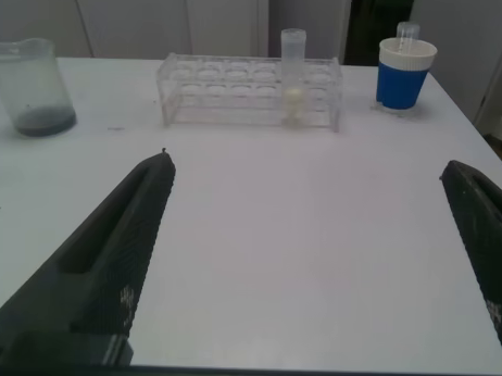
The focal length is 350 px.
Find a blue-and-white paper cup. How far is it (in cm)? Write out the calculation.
Pixel: (403, 67)
Edge pixels: (378, 72), (425, 76)
Span in pixels = √((425 - 378)² + (76 - 72)²) = 47 px
True span ≈ 6.4 cm
Distance from the camera = focal length · true span / span in pixels = 350 · 6.4 / 47 = 47.7 cm
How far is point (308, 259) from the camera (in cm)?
31.5
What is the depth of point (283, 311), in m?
0.276
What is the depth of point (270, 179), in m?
0.399
